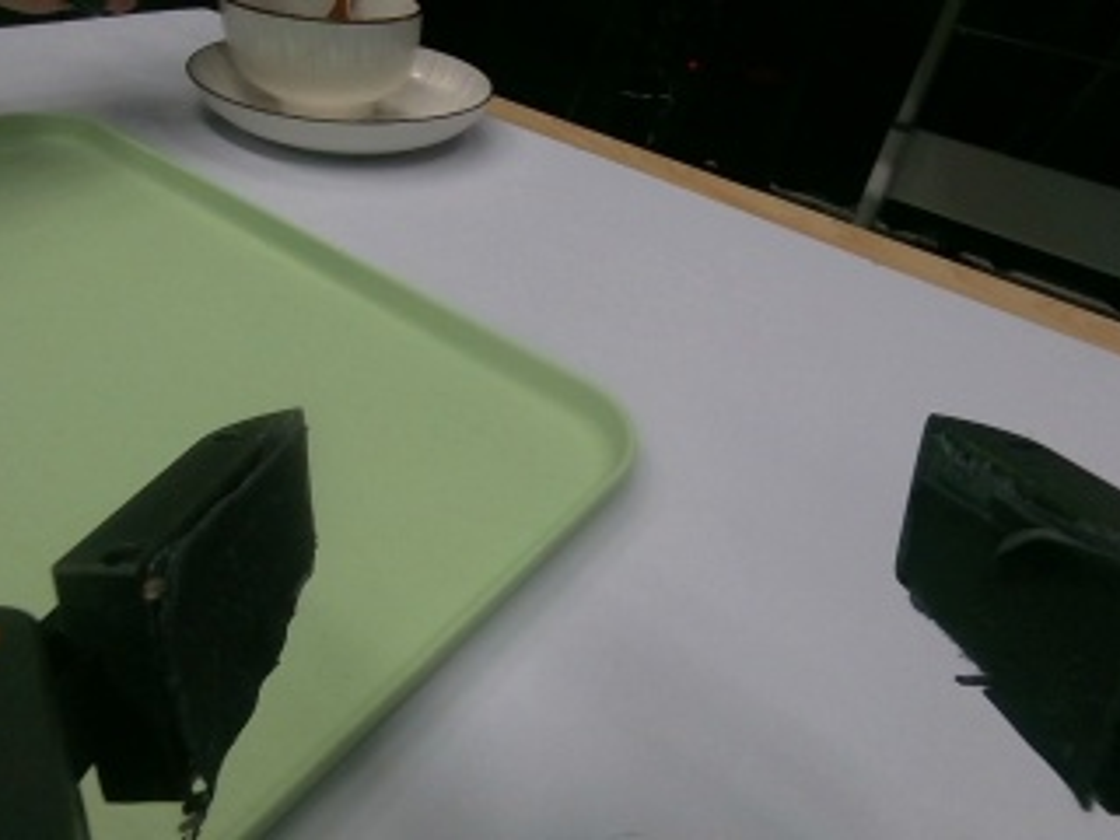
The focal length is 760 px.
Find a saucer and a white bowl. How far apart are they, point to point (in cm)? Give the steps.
Saucer: at (386, 131), depth ≈ 41.0 cm
White bowl: at (327, 64), depth ≈ 40.9 cm
Difference across the image ≈ 4.8 cm
Depth difference = 41.0 - 40.9 = 0.1 cm
Total distance = √(difference across the image² + depth difference²) = √(4.8² + 0.1²) = 4.8 cm
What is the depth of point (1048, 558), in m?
0.07
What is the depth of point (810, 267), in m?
0.40
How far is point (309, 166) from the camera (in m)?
0.42
